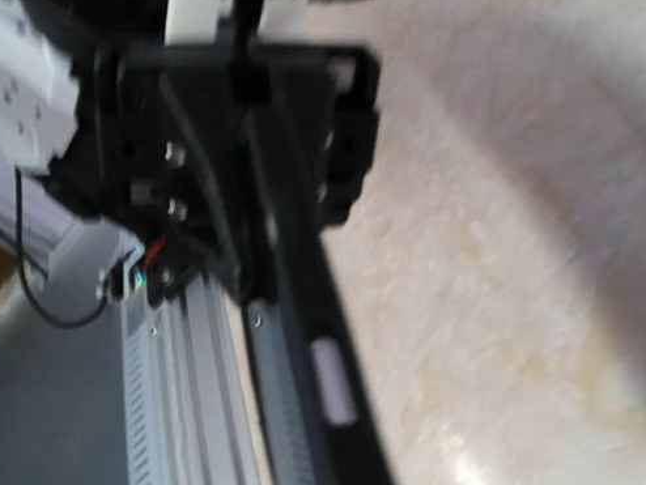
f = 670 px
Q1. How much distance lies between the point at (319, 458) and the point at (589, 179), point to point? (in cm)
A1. 26.9cm

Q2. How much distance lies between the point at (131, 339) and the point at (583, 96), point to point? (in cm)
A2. 42.8cm

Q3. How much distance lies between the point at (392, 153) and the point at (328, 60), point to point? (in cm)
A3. 23.2cm

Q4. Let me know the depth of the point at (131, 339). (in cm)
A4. 58.5cm

